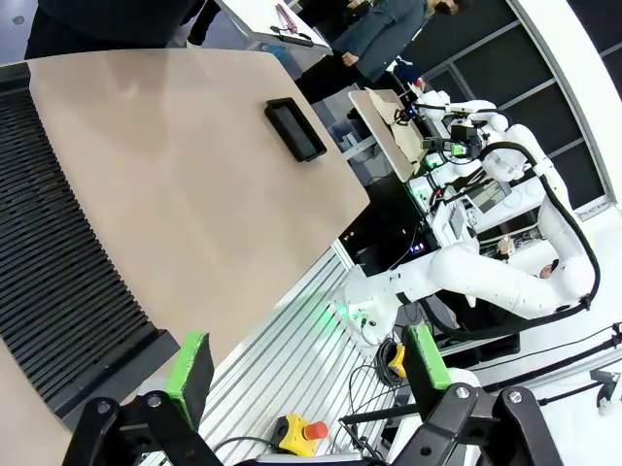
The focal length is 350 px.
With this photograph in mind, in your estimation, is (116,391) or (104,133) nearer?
(116,391)

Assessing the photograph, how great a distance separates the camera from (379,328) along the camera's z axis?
3.417 ft

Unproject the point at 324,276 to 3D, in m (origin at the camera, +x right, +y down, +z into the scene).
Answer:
(0.039, 0.110, 1.018)

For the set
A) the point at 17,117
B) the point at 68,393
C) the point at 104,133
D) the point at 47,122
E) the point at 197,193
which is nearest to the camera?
the point at 68,393

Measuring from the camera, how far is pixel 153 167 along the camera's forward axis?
0.535m

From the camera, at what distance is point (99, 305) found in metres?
0.365

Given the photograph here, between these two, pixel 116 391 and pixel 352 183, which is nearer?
pixel 116 391

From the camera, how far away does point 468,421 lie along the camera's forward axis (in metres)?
0.093

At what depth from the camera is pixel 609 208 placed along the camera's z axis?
11.151 feet

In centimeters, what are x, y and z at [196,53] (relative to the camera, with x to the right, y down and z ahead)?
(-27.5, -44.6, 74.1)

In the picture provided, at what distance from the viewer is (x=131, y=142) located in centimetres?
51.8

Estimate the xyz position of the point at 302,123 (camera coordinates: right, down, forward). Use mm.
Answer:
(-22, -321, 951)

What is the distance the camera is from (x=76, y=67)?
467mm

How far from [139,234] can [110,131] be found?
186 mm

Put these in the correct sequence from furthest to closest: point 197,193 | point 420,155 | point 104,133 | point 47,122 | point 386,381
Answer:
point 420,155, point 386,381, point 197,193, point 104,133, point 47,122

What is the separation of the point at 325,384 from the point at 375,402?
0.237 m

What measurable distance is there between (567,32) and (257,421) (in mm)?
4745

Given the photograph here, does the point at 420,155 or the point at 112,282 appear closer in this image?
the point at 112,282

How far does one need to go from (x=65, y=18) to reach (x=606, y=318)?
12.856ft

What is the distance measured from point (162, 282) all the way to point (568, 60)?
466.9cm

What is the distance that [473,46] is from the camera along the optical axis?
141.52 inches

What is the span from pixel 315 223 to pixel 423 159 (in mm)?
1930

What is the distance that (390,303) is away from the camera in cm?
99.4
